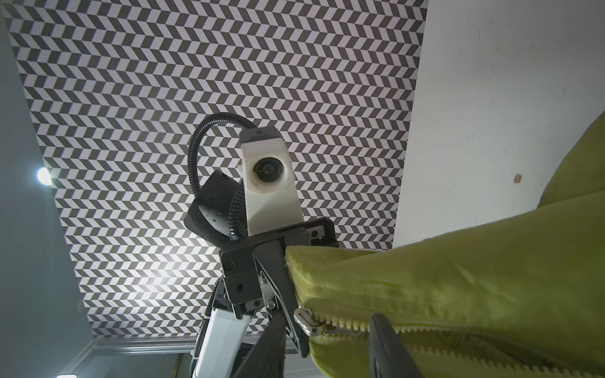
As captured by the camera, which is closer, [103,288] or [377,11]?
[377,11]

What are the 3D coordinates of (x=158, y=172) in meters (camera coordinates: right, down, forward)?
(-0.383, -0.041, 0.626)

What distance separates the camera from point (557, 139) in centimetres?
22.3

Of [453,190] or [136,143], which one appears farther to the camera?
[136,143]

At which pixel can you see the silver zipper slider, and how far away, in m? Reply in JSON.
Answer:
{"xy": [307, 322], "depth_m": 0.125}

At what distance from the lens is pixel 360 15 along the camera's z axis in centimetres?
53.8

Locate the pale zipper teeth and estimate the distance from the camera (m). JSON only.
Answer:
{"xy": [421, 328], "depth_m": 0.112}

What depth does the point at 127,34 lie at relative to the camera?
1.763 feet

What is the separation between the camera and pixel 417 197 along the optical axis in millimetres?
535

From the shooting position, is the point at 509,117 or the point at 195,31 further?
the point at 195,31

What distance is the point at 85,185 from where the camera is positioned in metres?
0.632

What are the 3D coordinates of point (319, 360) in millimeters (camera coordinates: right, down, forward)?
(9, 87, 120)

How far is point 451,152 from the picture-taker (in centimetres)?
40.3

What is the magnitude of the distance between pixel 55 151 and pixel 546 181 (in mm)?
970

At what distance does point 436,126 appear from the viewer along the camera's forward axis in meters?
0.457

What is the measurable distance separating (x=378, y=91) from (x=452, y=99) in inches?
8.43

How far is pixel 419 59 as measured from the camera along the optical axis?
1.866ft

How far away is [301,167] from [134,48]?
1.539 feet

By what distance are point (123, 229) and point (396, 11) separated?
0.910 m
